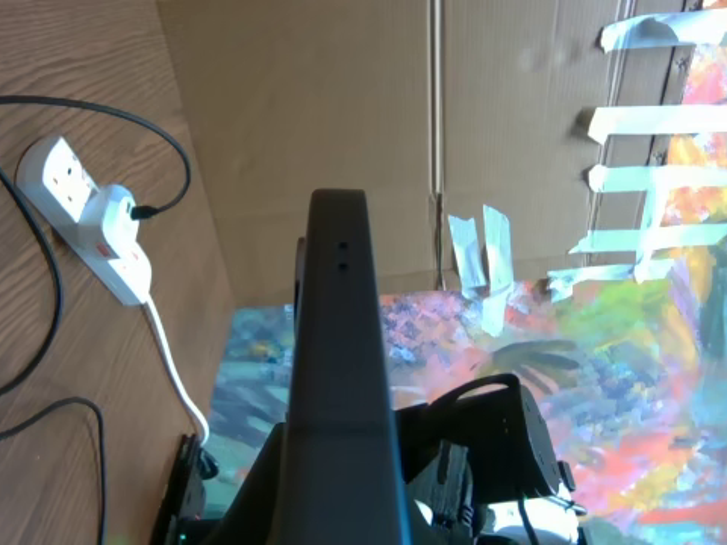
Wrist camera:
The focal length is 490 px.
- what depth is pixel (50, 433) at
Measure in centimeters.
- ~39.0 cm
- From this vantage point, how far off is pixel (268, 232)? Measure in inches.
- ~38.2 in
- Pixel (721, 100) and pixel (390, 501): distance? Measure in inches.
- ~43.5 in
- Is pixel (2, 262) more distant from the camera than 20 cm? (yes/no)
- yes
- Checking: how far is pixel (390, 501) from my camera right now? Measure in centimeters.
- ~6.2 cm
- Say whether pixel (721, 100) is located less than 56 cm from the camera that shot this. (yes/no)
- no
